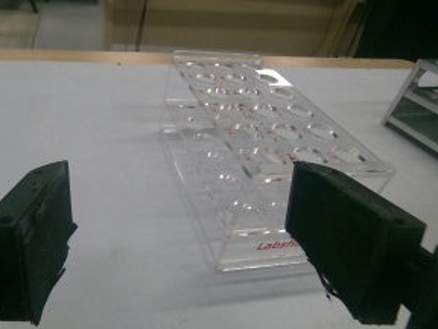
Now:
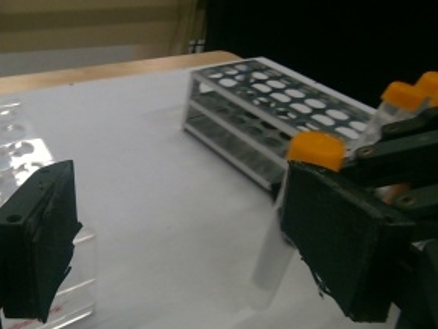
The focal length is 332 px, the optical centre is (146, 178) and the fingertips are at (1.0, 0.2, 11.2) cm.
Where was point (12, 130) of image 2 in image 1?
[263, 79]
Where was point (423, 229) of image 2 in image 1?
out of view
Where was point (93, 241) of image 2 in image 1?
[390, 175]
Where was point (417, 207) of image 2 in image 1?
out of view
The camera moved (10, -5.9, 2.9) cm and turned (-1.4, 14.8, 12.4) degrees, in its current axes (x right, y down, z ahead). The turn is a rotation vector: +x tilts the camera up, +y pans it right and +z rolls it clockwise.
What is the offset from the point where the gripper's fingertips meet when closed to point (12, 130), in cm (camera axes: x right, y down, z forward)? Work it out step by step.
Match in image 1: (263, 79)
Lens distortion: small
With the camera's turn undone = (263, 79) rotated by (1.4, -14.8, -12.4) degrees = (151, 62)
Disparity in x = 151 - 12 = 139 px
Pixels from centre = 151 - 146 = 5 px
Depth = (focal length * move right - pixels from centre * move ahead) / disparity = (332 * 10 - 5 * 2.9) / 139 = (3320 - 14.5) / 139 = 3305.5 / 139 = 23.8 cm
Right of the camera = (x - centre x) * depth / focal length = (12 - 146) * 23.8 / 332 = -9.6 cm
Down from the camera = (y - centre y) * depth / focal length = (130 - 178) * 23.8 / 332 = -3.4 cm
Offset = (right, down, depth) - fingertips = (-9.6, -3.4, 23.8) - (1.0, 0.2, 11.2) = (-10.6, -3.6, 12.6) cm
Between the fingers? no
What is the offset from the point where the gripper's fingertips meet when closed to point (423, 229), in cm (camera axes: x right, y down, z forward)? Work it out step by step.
Match in image 1: out of view, so can't triangulate
Depth ~ 12.7 cm
Right of the camera ~ 10.8 cm
Down from the camera ~ 2.0 cm
Offset = (right, down, depth) - fingertips = (10.8, 2.0, 12.7) - (1.0, 0.2, 11.2) = (9.8, 1.8, 1.5) cm
Between the fingers? no
